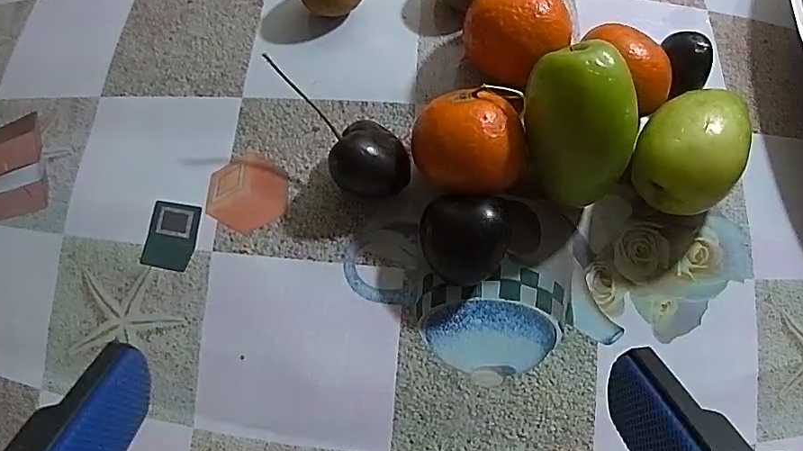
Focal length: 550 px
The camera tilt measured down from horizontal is 75 degrees.
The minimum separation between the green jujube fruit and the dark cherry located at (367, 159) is 4 centimetres.
